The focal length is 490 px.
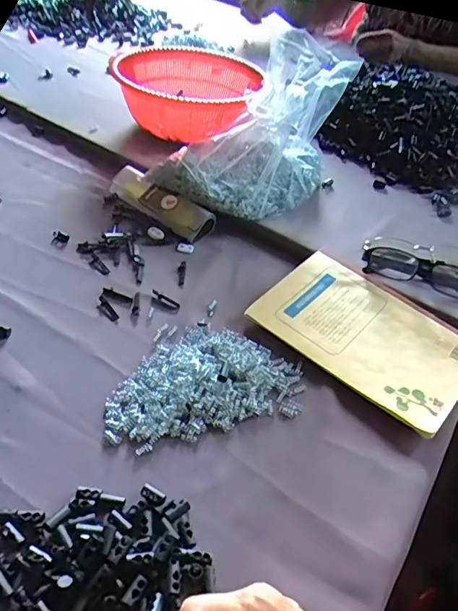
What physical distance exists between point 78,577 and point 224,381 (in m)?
0.19

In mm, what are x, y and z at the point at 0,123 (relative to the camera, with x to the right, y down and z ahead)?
(-372, -296, 789)

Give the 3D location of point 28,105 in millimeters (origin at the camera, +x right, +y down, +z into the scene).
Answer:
(-344, -344, 835)

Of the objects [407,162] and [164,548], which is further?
[407,162]

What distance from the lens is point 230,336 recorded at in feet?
1.58

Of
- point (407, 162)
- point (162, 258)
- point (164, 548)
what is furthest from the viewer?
point (407, 162)

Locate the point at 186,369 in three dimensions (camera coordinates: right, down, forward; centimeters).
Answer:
(-3.8, 5.7, 43.5)

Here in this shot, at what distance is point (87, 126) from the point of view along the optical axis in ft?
2.55

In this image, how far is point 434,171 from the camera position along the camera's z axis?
77.7cm

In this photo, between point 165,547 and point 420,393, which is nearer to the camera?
point 165,547

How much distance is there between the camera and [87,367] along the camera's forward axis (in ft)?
1.47

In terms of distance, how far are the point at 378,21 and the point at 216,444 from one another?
1.48m

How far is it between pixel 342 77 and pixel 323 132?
0.21 meters

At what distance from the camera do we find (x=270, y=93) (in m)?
0.64

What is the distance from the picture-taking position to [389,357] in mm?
480

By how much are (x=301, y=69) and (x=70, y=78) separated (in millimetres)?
512

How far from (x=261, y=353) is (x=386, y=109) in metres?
0.56

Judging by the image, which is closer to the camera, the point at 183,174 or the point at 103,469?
the point at 103,469

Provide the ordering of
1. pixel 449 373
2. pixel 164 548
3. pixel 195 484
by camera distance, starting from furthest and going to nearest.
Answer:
pixel 449 373 > pixel 195 484 > pixel 164 548

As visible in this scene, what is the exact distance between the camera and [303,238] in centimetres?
61.6

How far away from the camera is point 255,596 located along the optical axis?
10.18 inches

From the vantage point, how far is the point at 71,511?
13.43 inches

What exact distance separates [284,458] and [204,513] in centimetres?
8.2
